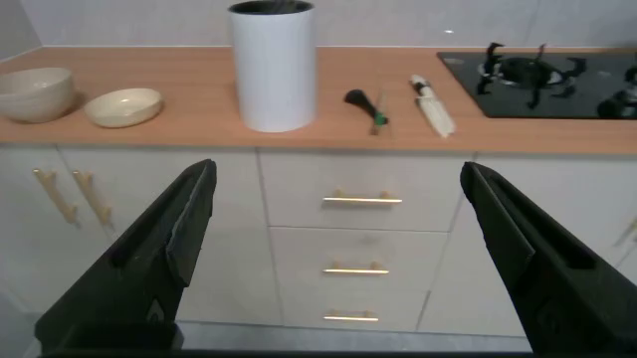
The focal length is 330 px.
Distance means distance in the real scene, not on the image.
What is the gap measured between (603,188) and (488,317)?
0.457 metres

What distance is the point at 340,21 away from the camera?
0.913m

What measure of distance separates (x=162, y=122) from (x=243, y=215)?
9.04 inches

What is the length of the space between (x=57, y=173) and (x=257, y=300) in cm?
53.2

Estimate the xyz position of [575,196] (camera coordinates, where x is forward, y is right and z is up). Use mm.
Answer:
(591, 462, -31)

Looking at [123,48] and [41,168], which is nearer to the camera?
[41,168]

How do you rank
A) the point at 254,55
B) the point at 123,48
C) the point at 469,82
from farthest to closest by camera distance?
the point at 123,48
the point at 469,82
the point at 254,55

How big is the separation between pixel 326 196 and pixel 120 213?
1.445 ft

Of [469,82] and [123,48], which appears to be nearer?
[469,82]

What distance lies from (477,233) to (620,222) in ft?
0.857

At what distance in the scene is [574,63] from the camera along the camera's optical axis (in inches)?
31.46

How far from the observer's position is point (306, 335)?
3.207ft

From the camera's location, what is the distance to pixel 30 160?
60.5 cm

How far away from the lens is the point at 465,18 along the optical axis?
890 millimetres

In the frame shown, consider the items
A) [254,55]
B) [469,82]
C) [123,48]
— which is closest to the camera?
[254,55]

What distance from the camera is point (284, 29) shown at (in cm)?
45.3

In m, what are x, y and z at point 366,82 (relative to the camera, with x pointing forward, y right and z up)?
(0.719, 0.102, 0.214)

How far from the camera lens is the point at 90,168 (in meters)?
0.610

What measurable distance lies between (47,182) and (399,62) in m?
0.815

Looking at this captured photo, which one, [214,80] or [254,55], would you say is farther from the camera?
[214,80]

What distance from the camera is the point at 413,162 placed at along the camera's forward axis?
558mm

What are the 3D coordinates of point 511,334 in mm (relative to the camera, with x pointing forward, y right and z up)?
(924, 539, -441)

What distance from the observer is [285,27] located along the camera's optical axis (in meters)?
0.452
